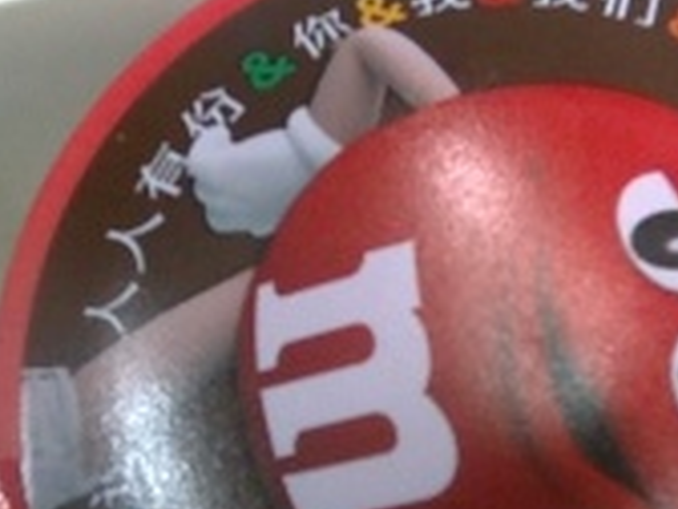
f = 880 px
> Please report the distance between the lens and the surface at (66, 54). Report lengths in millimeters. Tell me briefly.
From the viewpoint of this photo, the surface at (66, 54) is 78 millimeters away.
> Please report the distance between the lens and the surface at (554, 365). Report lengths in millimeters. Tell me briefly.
From the viewpoint of this photo, the surface at (554, 365) is 44 millimeters away.
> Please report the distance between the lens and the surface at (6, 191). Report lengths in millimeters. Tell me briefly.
From the viewpoint of this photo, the surface at (6, 191) is 91 millimeters away.
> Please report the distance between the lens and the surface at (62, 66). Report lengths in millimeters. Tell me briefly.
From the viewpoint of this photo, the surface at (62, 66) is 79 millimeters away.
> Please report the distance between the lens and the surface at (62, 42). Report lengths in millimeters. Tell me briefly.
From the viewpoint of this photo, the surface at (62, 42) is 76 millimeters away.
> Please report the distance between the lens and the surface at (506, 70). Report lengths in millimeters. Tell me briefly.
From the viewpoint of this photo, the surface at (506, 70) is 51 millimeters away.
